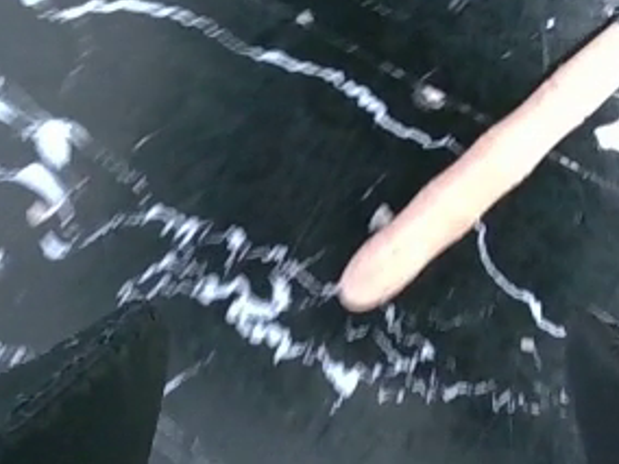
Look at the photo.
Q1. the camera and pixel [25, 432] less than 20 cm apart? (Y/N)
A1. Y.

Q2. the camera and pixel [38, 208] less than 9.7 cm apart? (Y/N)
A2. N.

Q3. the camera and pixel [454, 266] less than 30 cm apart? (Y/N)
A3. Y.

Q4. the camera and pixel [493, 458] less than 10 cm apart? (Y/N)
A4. N.

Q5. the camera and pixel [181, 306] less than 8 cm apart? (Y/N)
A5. N.

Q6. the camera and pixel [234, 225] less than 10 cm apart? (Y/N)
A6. N.

